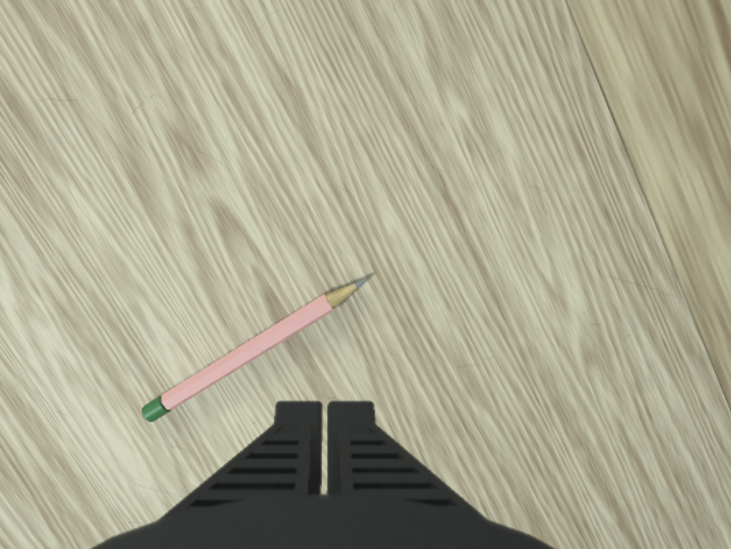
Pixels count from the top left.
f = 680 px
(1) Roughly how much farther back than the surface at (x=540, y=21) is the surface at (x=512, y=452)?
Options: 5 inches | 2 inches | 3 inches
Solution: 2 inches
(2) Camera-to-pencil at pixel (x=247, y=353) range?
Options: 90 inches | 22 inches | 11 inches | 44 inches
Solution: 11 inches
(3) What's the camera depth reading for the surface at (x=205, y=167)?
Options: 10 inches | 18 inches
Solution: 10 inches
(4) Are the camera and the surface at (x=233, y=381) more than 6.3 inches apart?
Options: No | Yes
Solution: Yes
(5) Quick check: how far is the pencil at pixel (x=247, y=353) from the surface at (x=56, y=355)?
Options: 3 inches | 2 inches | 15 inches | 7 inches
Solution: 3 inches
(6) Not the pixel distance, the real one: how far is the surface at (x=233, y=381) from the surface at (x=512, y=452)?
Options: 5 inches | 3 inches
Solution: 5 inches
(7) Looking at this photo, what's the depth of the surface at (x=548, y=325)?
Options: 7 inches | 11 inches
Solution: 11 inches
